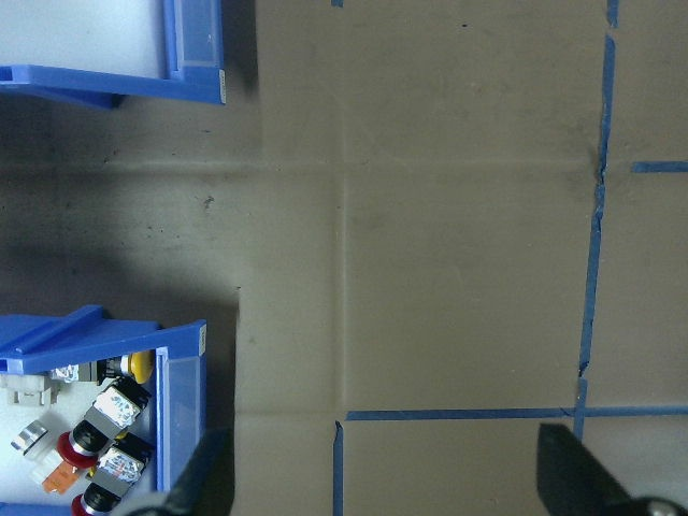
Measured from the camera, the button box near x=182, y=409 is 16.1 inches away.
Between the surface at x=667, y=245 and the surface at x=23, y=84, the one that lies farther from the camera is the surface at x=667, y=245.
The actual distance between the surface at x=667, y=245 and the button box near x=182, y=409 is close to 17.9 inches.
Relative to the camera, the surface at x=543, y=192 sits at a depth of 17.7 inches.
